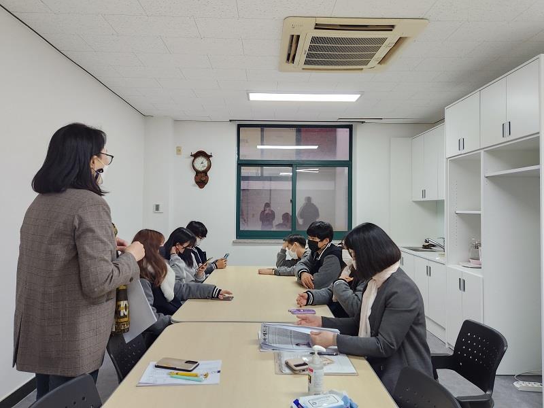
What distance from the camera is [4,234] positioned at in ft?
8.64

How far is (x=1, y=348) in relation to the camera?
103 inches

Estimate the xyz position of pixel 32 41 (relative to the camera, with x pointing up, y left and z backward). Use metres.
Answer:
(1.20, 1.77, -2.89)

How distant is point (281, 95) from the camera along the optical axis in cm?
443

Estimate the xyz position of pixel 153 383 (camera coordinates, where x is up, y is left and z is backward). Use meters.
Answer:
(-0.64, 0.42, -1.39)

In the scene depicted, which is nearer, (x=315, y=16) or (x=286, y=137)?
(x=315, y=16)

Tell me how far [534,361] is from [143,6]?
4059 millimetres

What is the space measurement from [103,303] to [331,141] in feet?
16.3

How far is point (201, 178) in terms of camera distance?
5.86 meters

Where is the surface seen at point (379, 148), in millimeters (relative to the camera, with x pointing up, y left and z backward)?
(834, -1623, -5898)

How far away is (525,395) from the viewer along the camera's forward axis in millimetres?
2906

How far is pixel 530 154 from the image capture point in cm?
342

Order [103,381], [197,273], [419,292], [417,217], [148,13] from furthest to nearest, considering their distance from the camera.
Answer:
[417,217] → [197,273] → [103,381] → [148,13] → [419,292]

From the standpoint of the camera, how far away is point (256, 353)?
67.9 inches

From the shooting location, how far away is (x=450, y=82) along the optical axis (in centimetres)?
398

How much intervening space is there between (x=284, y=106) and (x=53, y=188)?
3.73 metres

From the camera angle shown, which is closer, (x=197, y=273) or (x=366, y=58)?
(x=366, y=58)

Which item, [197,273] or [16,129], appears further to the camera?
[197,273]

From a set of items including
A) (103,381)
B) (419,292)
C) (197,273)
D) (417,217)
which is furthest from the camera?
(417,217)

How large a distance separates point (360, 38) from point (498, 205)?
1862mm

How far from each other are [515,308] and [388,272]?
2.19 meters

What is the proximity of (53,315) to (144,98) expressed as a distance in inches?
142

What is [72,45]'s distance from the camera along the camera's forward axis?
315cm
